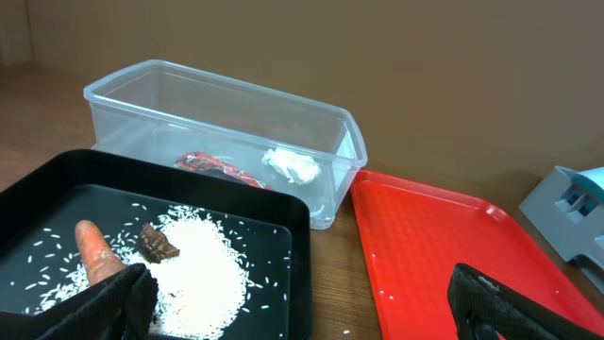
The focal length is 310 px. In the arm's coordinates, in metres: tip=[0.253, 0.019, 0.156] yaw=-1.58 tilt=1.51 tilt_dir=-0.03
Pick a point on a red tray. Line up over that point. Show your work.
Red tray: pixel (430, 228)
Spot straight below the gripper: below the picture
Error right in the picture ≈ 0.244 m
Error up in the picture ≈ 0.284 m
Picture right, in the arm's axes = (cos(yaw), sin(yaw)) = (cos(-1.58), sin(-1.58)) = (-0.009, -1.000)
Picture up, in the arm's axes = (-sin(yaw), cos(yaw)) = (1.000, -0.009)
Move = error right * picture right + error up * picture up = 0.244 * (-0.009, -1.000) + 0.284 * (1.000, -0.009) = (0.282, -0.247) m
Goal = tip + move = (0.253, 0.019) + (0.282, -0.247) = (0.535, -0.228) m
Distance to move = sqrt(0.282^2 + (-0.247)^2) = 0.375 m
Lined up to begin with (within 0.02 m)? 0.375 >= 0.02, so no
